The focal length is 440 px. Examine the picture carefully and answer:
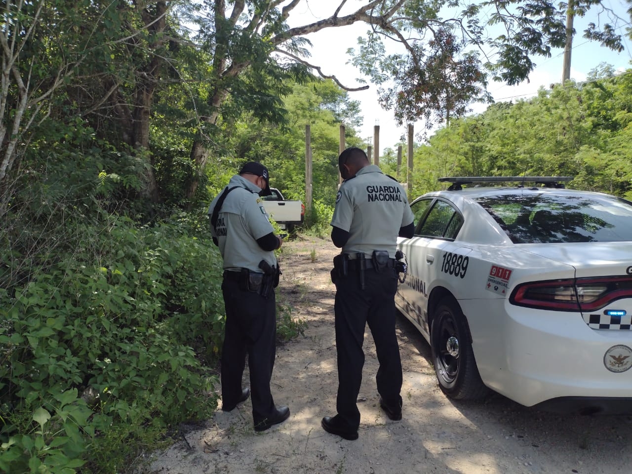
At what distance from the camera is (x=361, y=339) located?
2.88 meters

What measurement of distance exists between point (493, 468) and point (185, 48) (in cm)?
772

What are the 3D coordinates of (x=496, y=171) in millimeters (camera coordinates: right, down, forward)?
(5666, -2064, 13664)

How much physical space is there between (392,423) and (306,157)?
15.6 m

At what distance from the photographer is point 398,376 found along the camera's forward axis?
300 centimetres

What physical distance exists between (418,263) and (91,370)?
2.79 m

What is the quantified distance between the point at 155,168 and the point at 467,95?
23.1 ft

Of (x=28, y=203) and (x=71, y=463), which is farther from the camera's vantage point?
(x=28, y=203)

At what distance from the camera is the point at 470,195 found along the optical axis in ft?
12.5

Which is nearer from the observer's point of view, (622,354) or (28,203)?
(622,354)

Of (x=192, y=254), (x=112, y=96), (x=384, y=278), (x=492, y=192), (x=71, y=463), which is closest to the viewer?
(x=71, y=463)

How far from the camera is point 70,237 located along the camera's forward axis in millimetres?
3734

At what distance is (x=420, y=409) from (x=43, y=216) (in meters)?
3.84

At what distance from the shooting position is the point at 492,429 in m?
2.92

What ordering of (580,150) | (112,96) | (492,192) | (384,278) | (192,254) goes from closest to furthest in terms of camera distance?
(384,278)
(492,192)
(192,254)
(112,96)
(580,150)

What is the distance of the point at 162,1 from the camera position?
22.4ft

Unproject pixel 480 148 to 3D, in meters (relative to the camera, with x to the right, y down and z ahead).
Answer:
(5.33, -2.88, 14.18)

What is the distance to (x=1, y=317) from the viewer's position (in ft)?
8.45

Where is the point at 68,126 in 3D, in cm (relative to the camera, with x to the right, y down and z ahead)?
(-294, -131, 519)

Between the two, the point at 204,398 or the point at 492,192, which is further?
the point at 492,192

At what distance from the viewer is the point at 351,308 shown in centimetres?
286

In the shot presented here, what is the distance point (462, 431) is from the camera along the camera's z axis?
292cm

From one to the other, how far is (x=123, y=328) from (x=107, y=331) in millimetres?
333
